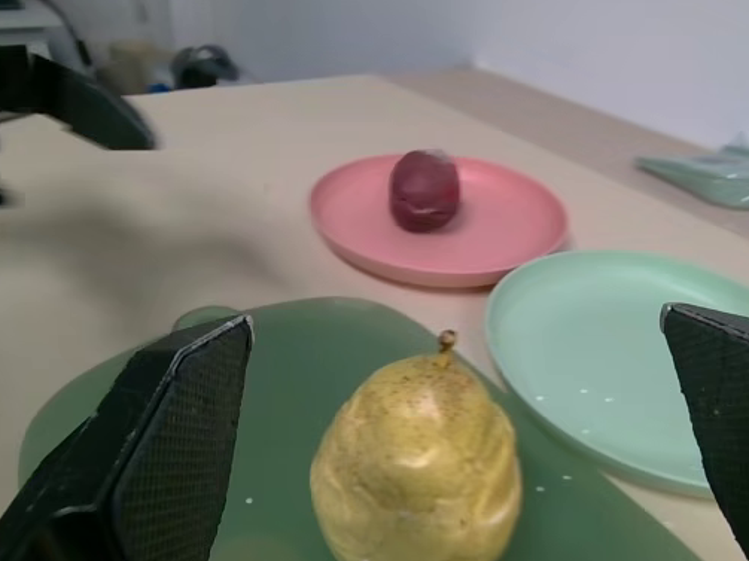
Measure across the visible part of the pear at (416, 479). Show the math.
Real size ~ 7.3 cm
Opposite edges: (323, 532), (513, 425)
Size in pixels = sqrt((513 - 323)**2 + (532 - 425)**2) = 218 px
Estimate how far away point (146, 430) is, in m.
0.06
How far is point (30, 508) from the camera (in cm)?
5.6
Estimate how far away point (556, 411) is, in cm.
29.1
